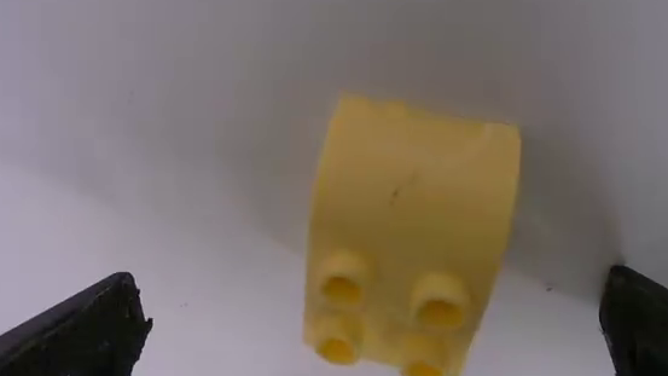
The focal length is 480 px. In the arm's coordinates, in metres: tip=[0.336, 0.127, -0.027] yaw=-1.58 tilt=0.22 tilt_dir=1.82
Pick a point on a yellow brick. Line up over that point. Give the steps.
Yellow brick: at (406, 203)
Spot straight below the gripper: (372, 297)
Gap right in the picture ≈ 0.007 m
Gap up in the picture ≈ 0.029 m
Picture right, in the arm's axes = (cos(yaw), sin(yaw)) = (cos(-1.58), sin(-1.58)) = (-0.009, -1.000)
Picture up, in the arm's axes = (-sin(yaw), cos(yaw)) = (1.000, -0.009)
Move = gap right × picture right + gap up × picture up = 0.007 × (-0.009, -1.000) + 0.029 × (1.000, -0.009) = (0.029, -0.007) m
Goal = tip + move = (0.336, 0.127) + (0.029, -0.007) = (0.365, 0.120) m
Length of the move = √(0.029² + (-0.007)²) = 0.030 m
Lined up already (within 0.02 m)? 0.030 ≥ 0.02, so no
